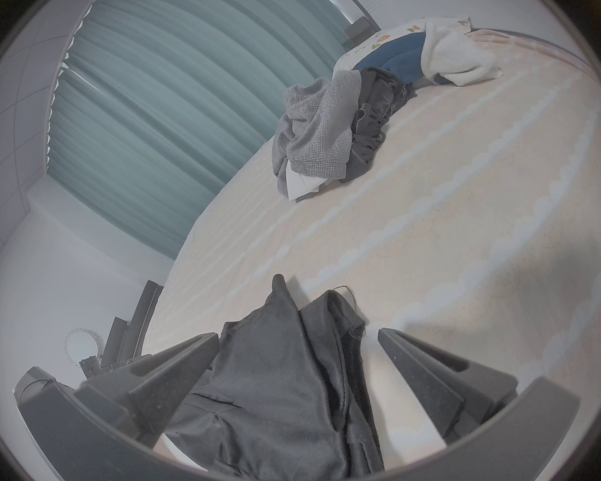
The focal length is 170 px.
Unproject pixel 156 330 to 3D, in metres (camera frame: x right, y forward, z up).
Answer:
(-0.676, 0.609, -0.417)

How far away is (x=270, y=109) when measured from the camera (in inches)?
45.28

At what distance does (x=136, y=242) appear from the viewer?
1886 millimetres

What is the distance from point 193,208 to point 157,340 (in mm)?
1515

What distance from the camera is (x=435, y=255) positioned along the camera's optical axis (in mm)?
116

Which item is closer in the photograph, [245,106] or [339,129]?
[339,129]

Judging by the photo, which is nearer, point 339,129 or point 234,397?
point 234,397

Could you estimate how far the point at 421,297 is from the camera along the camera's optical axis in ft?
0.36

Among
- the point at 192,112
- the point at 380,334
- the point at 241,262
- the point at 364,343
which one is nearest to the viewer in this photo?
the point at 380,334

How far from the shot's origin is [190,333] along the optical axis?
334mm

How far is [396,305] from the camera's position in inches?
4.67

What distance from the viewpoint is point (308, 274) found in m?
0.20

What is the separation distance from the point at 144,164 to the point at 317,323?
207.1 cm

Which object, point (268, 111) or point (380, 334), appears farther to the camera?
point (268, 111)

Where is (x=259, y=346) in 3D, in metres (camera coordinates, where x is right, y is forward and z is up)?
(-0.045, 0.174, -0.119)

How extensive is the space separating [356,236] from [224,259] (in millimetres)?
340

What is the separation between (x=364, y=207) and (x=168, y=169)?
6.186 feet

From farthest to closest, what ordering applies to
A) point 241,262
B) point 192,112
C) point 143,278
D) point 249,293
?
point 143,278
point 192,112
point 241,262
point 249,293

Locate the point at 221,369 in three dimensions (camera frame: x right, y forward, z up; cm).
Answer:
(-10.8, 18.9, -17.6)

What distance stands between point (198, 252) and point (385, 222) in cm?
73.6

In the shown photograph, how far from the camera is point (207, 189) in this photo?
156.8 cm

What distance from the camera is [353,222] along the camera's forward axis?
0.633 feet

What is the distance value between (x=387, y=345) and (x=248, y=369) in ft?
0.54
